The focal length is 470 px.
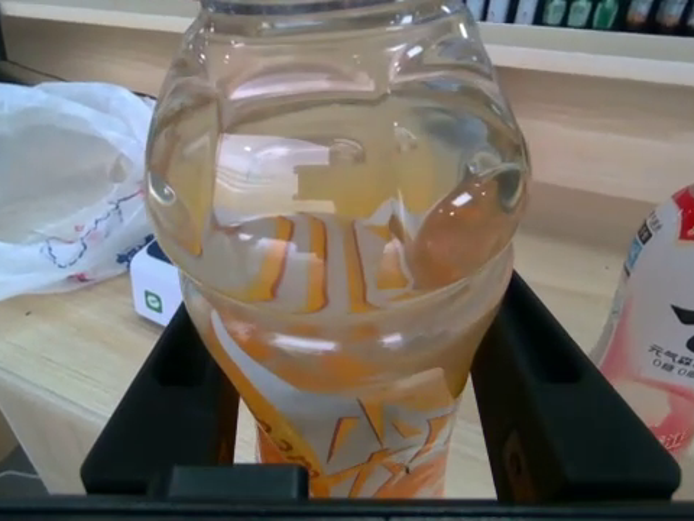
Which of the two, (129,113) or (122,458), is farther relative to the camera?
(129,113)

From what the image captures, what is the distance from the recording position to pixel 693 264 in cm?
21.1

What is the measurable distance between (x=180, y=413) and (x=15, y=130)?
59.7cm

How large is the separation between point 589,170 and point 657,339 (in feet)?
1.352

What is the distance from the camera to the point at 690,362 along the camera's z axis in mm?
232

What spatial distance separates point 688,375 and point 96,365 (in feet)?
1.228

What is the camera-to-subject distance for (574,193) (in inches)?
23.50

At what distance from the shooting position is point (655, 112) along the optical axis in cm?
53.0

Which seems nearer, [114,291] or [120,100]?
[114,291]

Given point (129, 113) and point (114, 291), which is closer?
point (114, 291)

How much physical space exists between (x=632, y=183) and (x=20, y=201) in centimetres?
73.1

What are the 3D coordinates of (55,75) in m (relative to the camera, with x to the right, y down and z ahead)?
(-0.552, -0.349, 0.851)

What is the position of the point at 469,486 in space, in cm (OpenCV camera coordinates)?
(7.3, 13.7, 28.8)

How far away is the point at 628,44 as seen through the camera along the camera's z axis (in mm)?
507

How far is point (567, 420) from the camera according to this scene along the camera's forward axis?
0.246 feet

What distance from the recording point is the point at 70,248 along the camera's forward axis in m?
0.398

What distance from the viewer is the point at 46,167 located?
0.564 m

